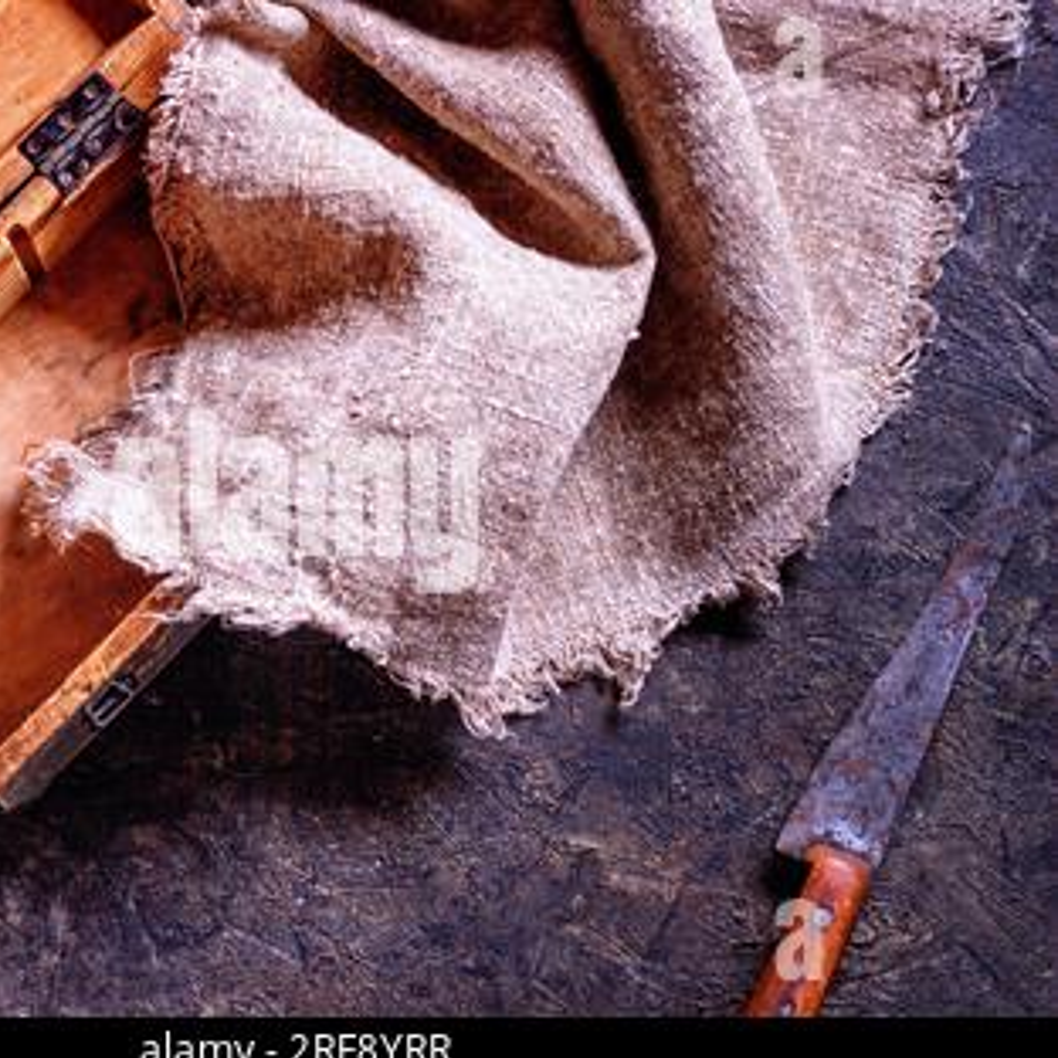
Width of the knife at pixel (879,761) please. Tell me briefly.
The estimated width of the knife at pixel (879,761) is 3.3cm.
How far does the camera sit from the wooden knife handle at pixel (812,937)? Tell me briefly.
Measured from the camera, the wooden knife handle at pixel (812,937) is 104.1cm away.
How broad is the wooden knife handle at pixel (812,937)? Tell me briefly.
The wooden knife handle at pixel (812,937) is approximately 2.8cm in width.
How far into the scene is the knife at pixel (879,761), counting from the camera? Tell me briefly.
The knife at pixel (879,761) has a depth from the camera of 107.3cm.
